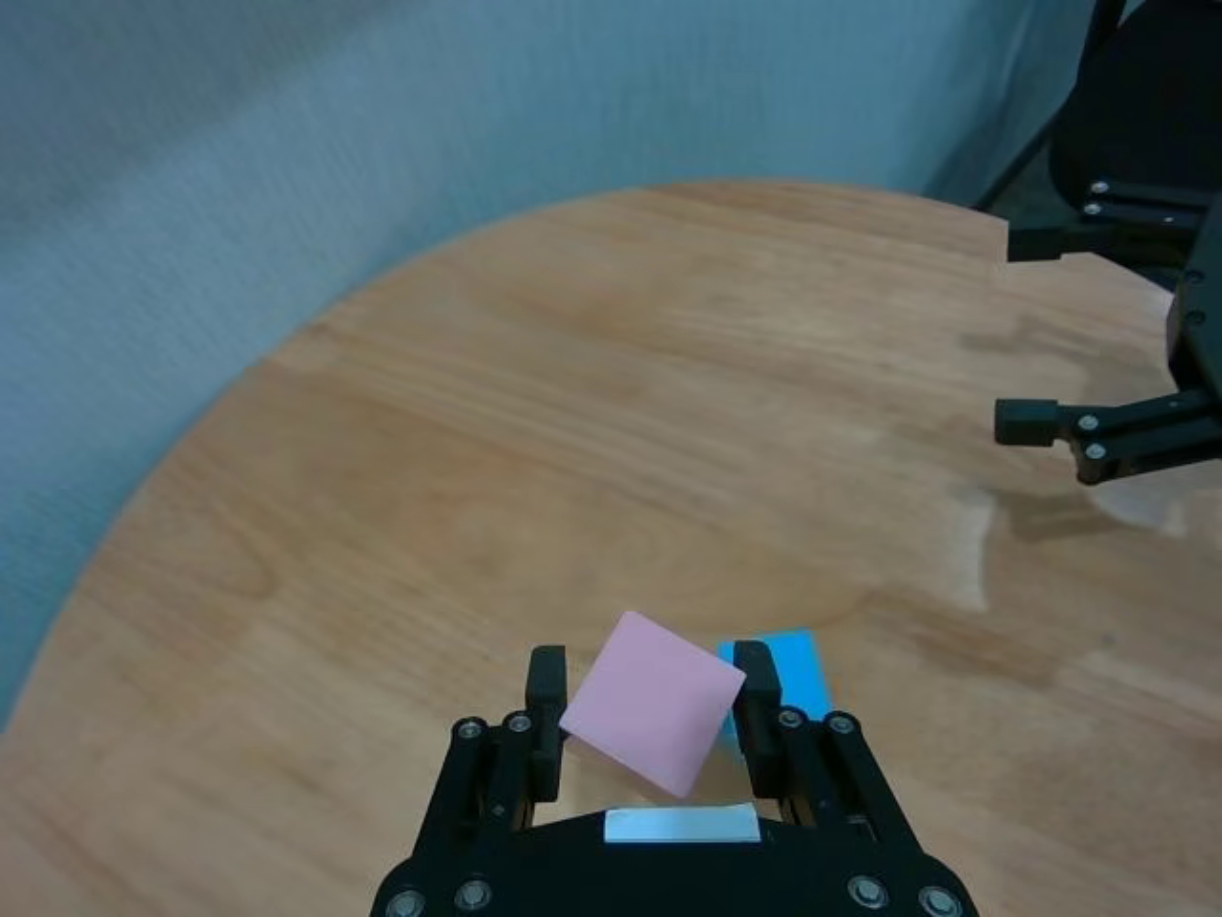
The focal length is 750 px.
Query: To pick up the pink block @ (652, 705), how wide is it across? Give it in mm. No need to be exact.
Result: 29 millimetres
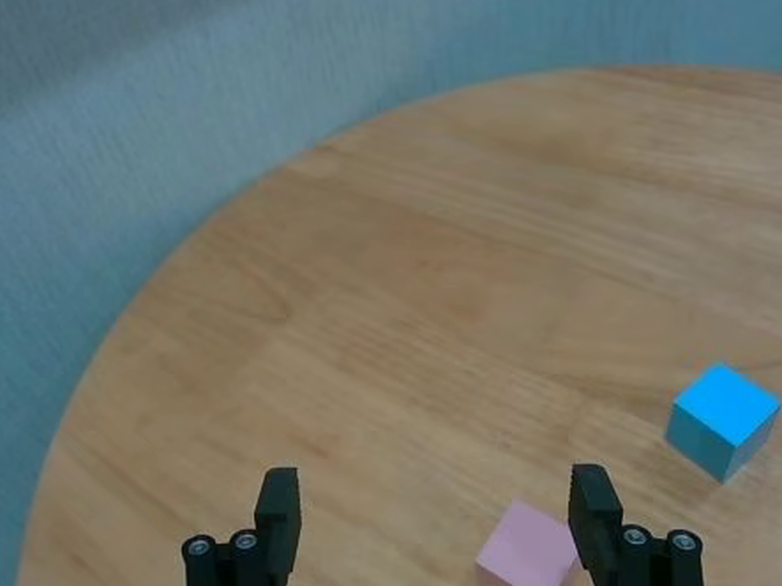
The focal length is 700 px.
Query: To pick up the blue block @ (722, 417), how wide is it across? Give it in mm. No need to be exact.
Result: 36 millimetres
